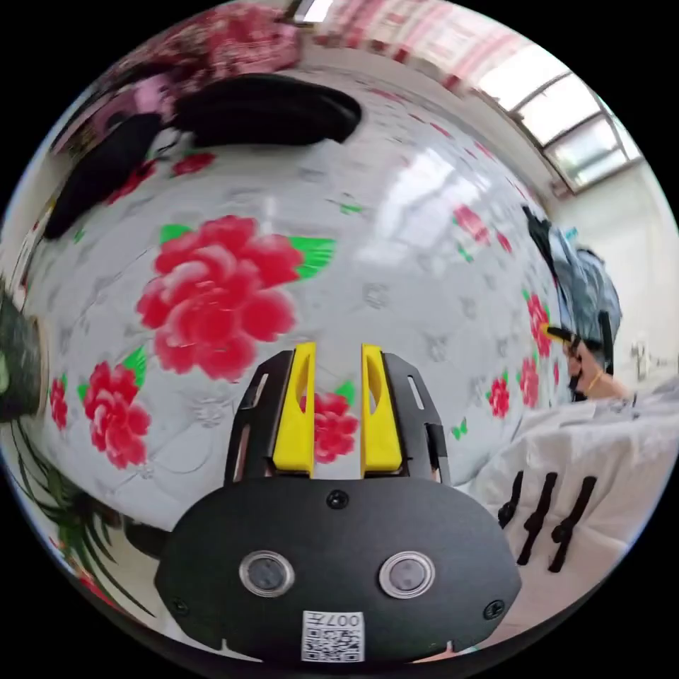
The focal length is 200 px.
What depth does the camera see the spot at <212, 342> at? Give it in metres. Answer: 0.168 m
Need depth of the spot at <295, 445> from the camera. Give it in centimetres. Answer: 6.6 cm
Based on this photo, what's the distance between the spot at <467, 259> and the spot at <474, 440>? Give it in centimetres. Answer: 30.9 cm
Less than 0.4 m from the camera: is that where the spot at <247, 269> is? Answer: Yes
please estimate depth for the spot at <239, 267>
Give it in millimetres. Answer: 184 mm
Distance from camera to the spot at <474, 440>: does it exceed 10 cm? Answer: Yes
